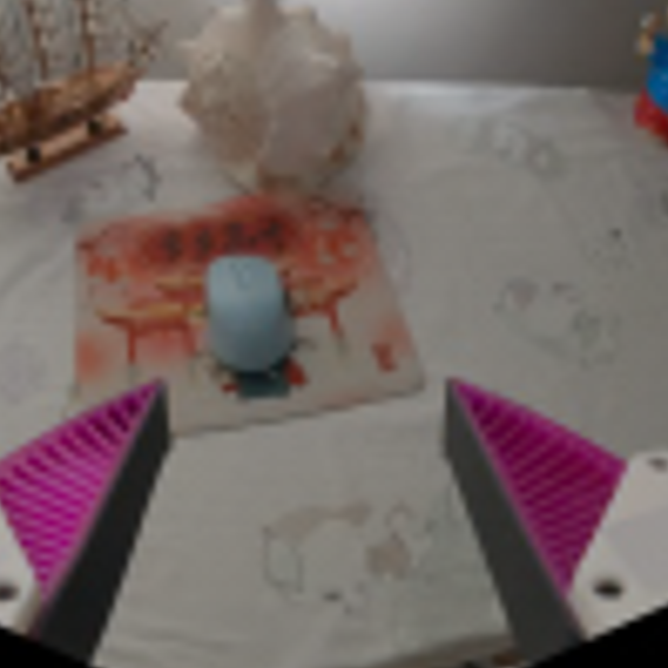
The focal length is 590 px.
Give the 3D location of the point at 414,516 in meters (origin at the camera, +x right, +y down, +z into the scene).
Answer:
(0.057, 0.134, 0.408)

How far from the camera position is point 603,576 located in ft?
0.26

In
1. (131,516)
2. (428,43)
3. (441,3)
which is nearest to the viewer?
(131,516)

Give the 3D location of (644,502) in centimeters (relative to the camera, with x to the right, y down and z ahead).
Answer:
(5.7, 3.6, 9.6)

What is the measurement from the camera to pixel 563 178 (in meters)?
0.58

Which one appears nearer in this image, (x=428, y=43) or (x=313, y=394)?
(x=313, y=394)

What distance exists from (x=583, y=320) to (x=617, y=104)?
0.35 meters

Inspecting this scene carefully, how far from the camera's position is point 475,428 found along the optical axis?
0.14 m

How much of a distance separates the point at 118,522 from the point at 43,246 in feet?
1.42

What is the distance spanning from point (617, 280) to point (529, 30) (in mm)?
516

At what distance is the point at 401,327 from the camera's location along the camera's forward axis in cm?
48.1

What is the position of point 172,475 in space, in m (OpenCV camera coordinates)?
(-0.111, 0.106, 0.403)

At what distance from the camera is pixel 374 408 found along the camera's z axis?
446 millimetres

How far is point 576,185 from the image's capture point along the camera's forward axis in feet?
1.90

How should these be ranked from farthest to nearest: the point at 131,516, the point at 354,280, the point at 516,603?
the point at 354,280 > the point at 131,516 > the point at 516,603

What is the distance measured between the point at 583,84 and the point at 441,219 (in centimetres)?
59.2

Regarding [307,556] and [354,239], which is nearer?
[307,556]

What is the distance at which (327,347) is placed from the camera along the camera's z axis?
465mm

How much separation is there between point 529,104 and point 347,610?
22.60 inches

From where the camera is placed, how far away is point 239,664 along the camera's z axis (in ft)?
1.13

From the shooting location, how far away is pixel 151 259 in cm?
48.3

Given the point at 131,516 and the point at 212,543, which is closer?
the point at 131,516

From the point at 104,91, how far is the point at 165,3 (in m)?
0.26
